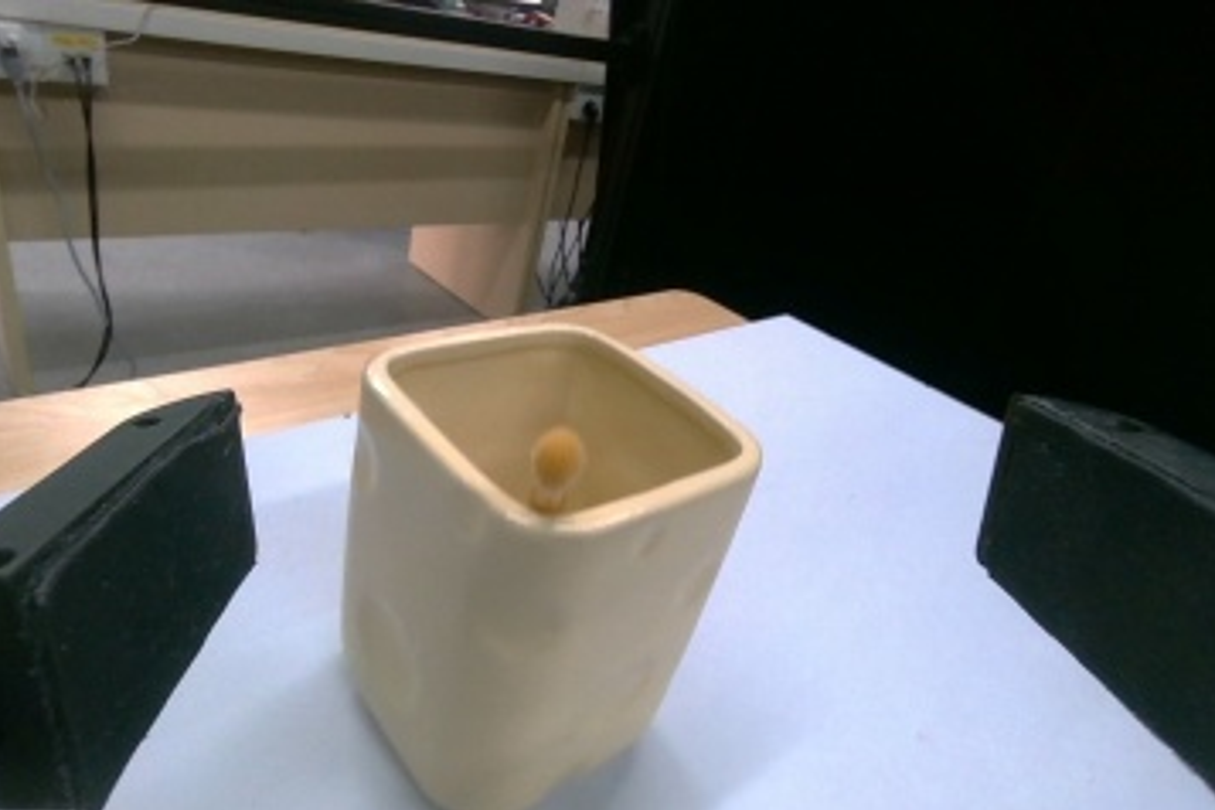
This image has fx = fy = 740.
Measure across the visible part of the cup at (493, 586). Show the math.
Real size: about 13.5 cm
Endpoints: (415, 776), (598, 336)
Size in the image = sqrt((598 - 415)^2 + (776 - 336)^2) = 477 px
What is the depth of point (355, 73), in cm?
148.7
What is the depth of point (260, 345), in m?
1.803
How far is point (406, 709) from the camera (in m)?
0.195
